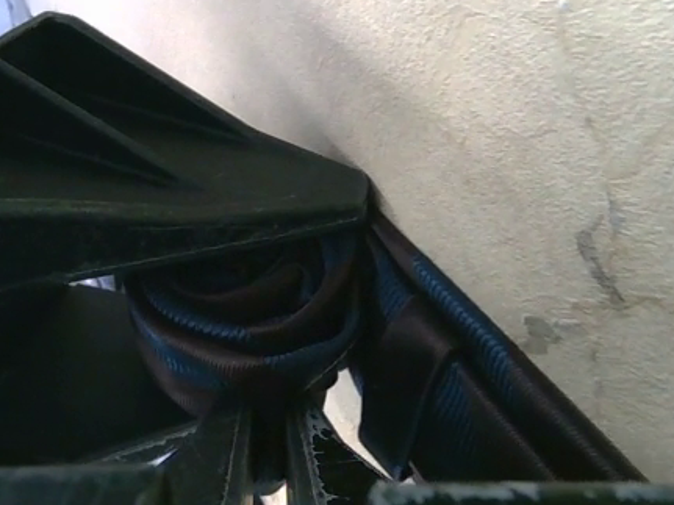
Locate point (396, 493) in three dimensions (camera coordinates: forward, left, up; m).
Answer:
(0.034, -0.003, -0.012)

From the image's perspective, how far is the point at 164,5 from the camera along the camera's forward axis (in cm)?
24.1

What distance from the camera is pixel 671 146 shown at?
83 millimetres

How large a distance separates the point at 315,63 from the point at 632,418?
0.322 ft

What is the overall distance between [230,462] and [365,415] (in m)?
0.059

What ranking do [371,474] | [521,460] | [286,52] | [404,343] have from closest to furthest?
[371,474], [521,460], [404,343], [286,52]

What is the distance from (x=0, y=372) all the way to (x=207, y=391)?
6.7 cm

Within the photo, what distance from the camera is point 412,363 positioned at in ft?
0.441

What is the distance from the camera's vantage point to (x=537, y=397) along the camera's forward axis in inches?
4.42

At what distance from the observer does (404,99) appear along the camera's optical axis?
0.420ft

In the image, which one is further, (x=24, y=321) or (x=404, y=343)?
(x=24, y=321)

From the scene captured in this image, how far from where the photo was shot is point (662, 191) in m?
0.086

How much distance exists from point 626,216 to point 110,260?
81 mm

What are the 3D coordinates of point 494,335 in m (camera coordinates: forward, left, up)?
(0.121, -0.027, -0.014)

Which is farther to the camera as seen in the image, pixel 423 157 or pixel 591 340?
pixel 423 157

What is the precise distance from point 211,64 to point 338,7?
0.289 ft

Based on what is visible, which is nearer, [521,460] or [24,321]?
[521,460]

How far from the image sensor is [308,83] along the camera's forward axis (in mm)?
160

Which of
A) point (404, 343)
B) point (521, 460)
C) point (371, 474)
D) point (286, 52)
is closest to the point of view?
point (371, 474)

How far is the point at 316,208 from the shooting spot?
0.133m

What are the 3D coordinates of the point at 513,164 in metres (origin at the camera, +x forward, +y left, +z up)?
(0.108, -0.027, 0.014)

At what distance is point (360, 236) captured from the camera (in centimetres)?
14.6
